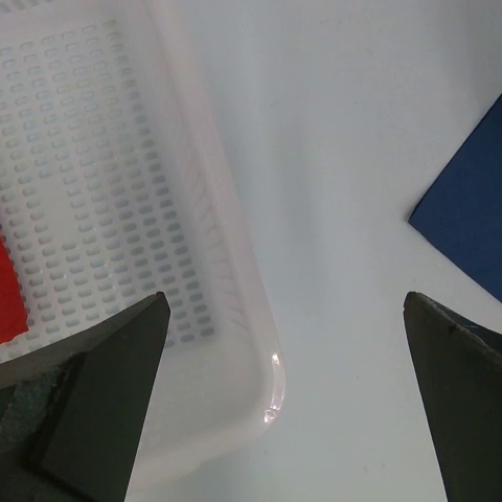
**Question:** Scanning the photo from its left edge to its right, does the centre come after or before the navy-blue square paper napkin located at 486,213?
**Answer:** Before

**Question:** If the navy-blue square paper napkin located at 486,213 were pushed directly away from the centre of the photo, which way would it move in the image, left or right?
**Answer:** Right

